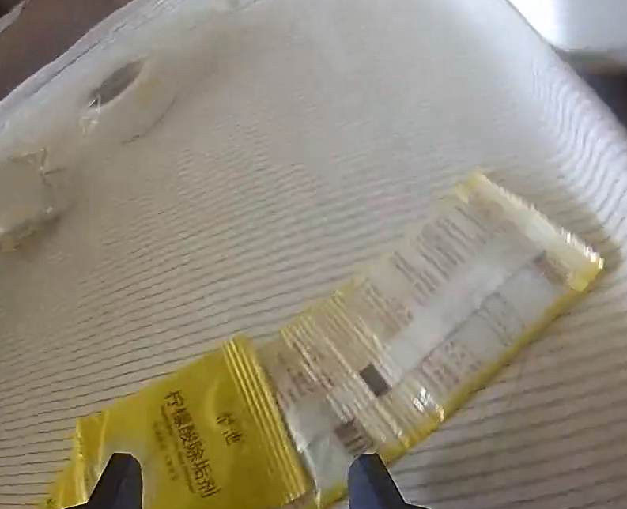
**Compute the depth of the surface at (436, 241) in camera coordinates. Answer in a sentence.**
The camera is separated from the surface at (436, 241) by 160mm.

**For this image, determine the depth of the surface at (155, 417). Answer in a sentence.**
Seen from the camera, the surface at (155, 417) lies at a depth of 144mm.

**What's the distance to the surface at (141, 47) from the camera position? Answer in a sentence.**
The camera is separated from the surface at (141, 47) by 356mm.

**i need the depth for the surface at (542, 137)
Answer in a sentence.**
The camera sees the surface at (542, 137) at a depth of 163mm.

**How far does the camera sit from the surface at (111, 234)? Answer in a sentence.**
From the lens, the surface at (111, 234) is about 242mm away.

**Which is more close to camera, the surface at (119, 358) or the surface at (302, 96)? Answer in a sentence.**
When the surface at (119, 358) and the surface at (302, 96) are compared by distance to the camera, the closer is the surface at (119, 358).

